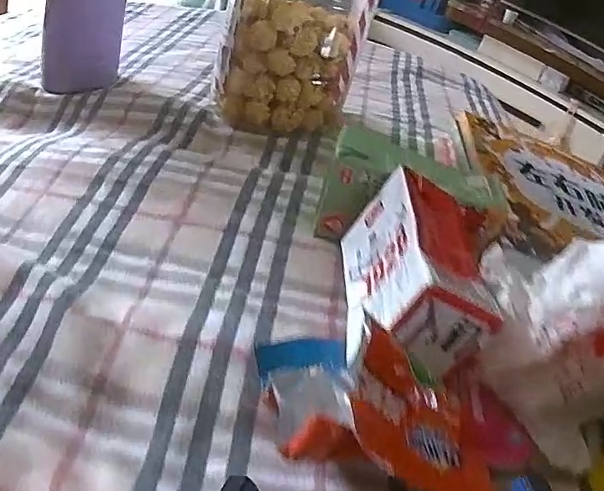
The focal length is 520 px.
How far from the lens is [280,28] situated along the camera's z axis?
0.304 metres

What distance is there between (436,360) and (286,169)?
0.573 feet

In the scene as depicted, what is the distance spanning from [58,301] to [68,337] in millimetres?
20

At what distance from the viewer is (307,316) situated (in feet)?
0.688

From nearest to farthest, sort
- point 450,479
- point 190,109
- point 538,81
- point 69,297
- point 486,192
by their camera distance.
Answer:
point 450,479 → point 69,297 → point 486,192 → point 190,109 → point 538,81

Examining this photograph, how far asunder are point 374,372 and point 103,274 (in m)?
0.128

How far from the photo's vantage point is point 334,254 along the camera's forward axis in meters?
0.247

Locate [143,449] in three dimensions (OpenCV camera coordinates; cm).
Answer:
(-5.1, 6.0, 14.8)

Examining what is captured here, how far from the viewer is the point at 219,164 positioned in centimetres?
29.6

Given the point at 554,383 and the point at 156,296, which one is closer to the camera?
the point at 554,383

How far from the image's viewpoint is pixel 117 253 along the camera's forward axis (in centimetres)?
22.4

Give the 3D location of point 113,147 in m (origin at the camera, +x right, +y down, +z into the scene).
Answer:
(-0.114, -0.062, 0.297)

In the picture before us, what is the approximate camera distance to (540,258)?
23.7cm

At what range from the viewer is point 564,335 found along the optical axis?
15.8cm

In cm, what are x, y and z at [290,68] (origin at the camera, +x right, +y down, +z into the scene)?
(-1.0, -11.3, 31.7)

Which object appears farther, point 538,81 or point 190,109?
point 538,81

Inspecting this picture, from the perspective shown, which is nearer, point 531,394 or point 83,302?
point 531,394

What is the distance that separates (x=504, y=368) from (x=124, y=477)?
5.13 inches

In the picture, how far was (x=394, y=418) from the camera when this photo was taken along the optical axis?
136 mm

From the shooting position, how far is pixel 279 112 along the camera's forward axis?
334 millimetres

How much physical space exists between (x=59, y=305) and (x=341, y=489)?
12.7 cm

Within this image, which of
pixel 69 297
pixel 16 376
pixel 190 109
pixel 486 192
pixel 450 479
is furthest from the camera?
pixel 190 109

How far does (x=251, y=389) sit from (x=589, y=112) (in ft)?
5.295
